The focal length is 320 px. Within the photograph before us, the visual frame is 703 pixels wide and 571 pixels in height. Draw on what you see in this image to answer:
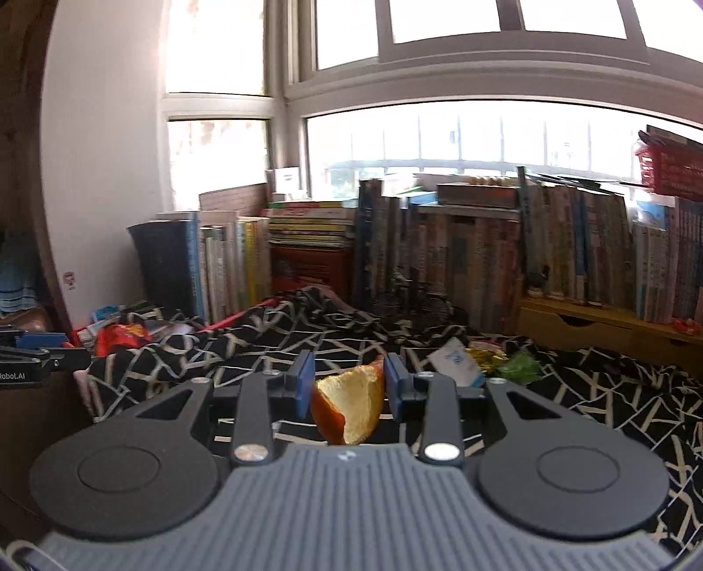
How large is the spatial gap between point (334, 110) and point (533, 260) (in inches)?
27.59

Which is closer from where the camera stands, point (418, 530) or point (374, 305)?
point (418, 530)

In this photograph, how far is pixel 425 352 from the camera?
1.842 ft

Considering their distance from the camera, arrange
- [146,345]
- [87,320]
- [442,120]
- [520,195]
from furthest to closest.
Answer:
[442,120] > [87,320] > [520,195] > [146,345]

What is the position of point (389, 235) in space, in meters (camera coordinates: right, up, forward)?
(0.089, 0.092, 0.685)

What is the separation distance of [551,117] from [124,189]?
103.2 cm

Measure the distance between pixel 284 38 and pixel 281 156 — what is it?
0.425 meters

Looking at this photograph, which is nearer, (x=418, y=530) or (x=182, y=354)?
(x=418, y=530)

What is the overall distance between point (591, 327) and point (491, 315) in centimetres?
21.2

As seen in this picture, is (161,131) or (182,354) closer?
(182,354)

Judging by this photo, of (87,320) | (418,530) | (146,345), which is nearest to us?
(418,530)

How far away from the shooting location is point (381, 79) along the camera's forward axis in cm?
76.0

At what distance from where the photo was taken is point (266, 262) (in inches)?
31.60

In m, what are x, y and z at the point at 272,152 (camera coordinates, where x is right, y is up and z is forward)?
(-0.248, 0.419, 1.006)

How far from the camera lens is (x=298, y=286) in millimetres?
817

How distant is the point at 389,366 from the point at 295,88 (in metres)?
1.041

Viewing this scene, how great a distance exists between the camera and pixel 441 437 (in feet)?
0.199

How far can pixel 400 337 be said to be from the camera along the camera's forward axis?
1.989ft

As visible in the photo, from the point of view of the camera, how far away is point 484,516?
3.8cm

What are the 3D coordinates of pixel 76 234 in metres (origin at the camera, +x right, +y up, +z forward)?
(-0.597, 0.099, 0.535)

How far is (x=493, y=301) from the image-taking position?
606mm

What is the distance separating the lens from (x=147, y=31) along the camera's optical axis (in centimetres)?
52.4

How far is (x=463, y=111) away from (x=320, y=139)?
1.525 feet
